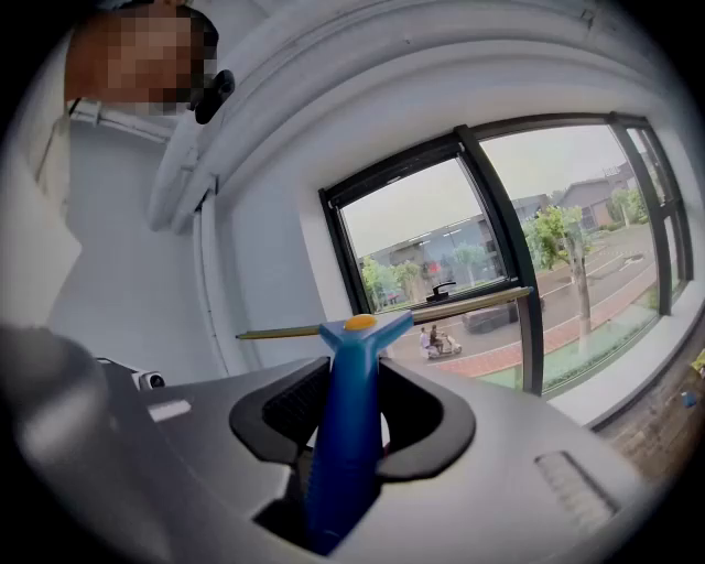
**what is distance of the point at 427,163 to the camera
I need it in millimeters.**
747 millimeters

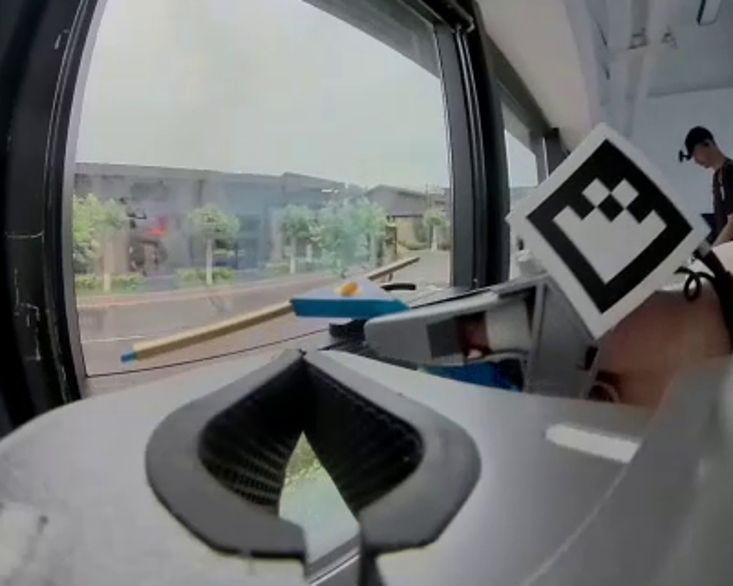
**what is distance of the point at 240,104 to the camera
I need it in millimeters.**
282 millimeters

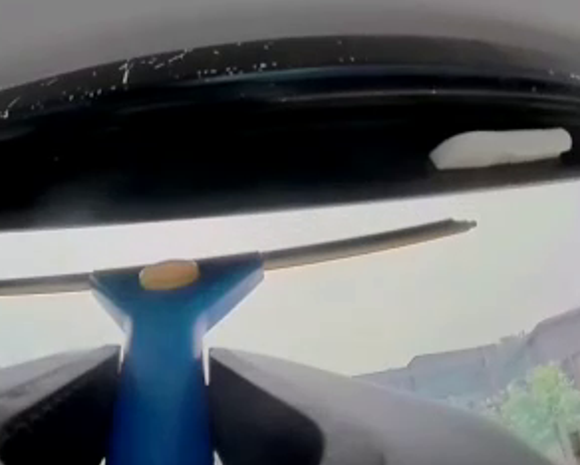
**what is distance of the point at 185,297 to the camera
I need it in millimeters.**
109 millimeters

